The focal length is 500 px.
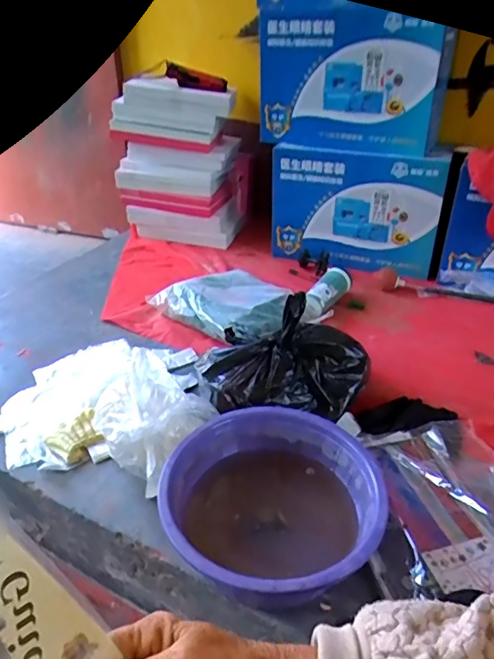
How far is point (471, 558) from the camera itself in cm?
66.6

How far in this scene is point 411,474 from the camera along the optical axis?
755 millimetres

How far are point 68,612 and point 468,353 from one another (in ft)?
3.257

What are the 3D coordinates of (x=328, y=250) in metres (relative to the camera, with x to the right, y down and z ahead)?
(0.229, -0.221, 1.397)

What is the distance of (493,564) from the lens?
0.658m

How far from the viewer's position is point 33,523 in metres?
0.848

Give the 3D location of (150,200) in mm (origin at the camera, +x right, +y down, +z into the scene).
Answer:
(-294, -394, 1531)

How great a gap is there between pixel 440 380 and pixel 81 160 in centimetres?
155.3

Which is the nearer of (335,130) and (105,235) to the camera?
(335,130)

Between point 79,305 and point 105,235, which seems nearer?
point 79,305

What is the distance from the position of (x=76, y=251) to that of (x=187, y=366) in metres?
1.035

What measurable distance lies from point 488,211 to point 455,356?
1.209 feet

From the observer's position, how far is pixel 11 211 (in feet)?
7.129

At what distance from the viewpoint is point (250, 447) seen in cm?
77.5

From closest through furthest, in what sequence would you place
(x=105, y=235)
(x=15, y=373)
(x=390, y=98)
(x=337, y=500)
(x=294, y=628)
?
(x=294, y=628) < (x=337, y=500) < (x=15, y=373) < (x=390, y=98) < (x=105, y=235)

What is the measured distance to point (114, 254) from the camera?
1.521 metres

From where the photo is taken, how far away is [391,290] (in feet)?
4.301

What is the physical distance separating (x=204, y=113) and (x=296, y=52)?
304mm

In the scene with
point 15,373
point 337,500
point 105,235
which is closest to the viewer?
point 337,500

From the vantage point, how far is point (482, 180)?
110.7cm

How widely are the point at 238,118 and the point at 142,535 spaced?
1294mm

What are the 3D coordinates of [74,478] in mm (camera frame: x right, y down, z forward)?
(-276, 240, 802)

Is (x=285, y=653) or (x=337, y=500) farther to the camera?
(x=337, y=500)
